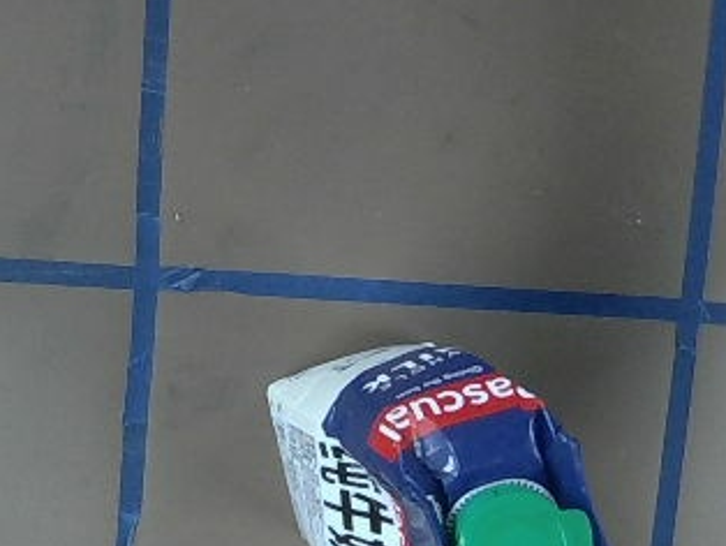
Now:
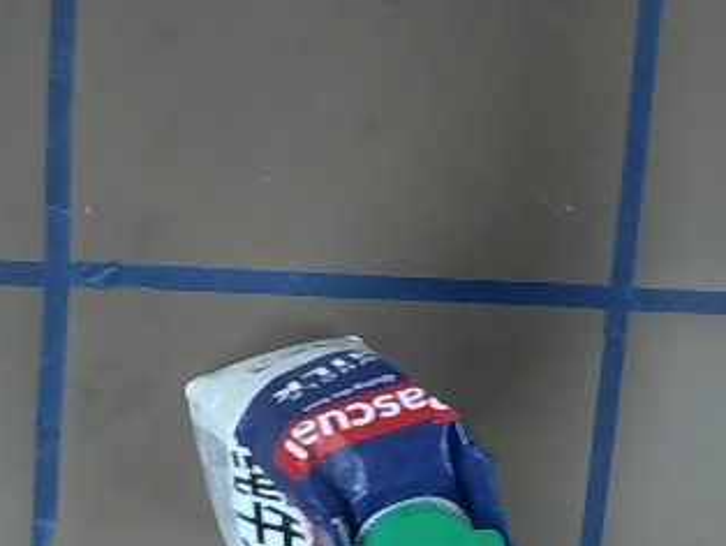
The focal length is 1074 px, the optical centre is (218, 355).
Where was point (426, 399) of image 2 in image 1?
[513, 388]
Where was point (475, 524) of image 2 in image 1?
[562, 505]
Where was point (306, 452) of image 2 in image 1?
[399, 435]
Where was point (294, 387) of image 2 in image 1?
[383, 379]
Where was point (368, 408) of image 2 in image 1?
[458, 396]
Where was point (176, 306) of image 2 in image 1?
[260, 310]
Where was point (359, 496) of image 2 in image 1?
[450, 477]
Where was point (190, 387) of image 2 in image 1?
[272, 388]
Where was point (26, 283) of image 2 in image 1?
[117, 285]
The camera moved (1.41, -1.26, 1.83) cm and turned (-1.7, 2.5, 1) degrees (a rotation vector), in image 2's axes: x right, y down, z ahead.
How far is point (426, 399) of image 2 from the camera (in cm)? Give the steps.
In image 1: (513, 388)
Lens distortion: small
Corrected for the turn = (513, 388) rotated by (1.7, -2.5, -1) degrees = (463, 351)
Shift in y = 351 - 399 = -48 px
Pixels from centre = 351 - 355 = -4 px
Depth = (focal length * move down - pixels from centre * move ahead) / shift = (1074 * (-1.26) - (-4) * 1.83) / (-48) = (-1353.24 - (-7.32)) / (-48) = -1345.92 / (-48) = 28.0 cm
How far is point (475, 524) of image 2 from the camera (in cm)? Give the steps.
In image 1: (562, 505)
Lens distortion: small
Corrected for the turn = (562, 505) rotated by (1.7, -2.5, -1) degrees = (512, 465)
Shift in y = 465 - 524 = -59 px
Pixels from centre = 465 - 355 = 110 px
Depth = (focal length * move down - pixels from centre * move ahead) / shift = (1074 * (-1.26) - 110 * 1.83) / (-59) = (-1353.24 - 201.3) / (-59) = -1554.54 / (-59) = 26.3 cm
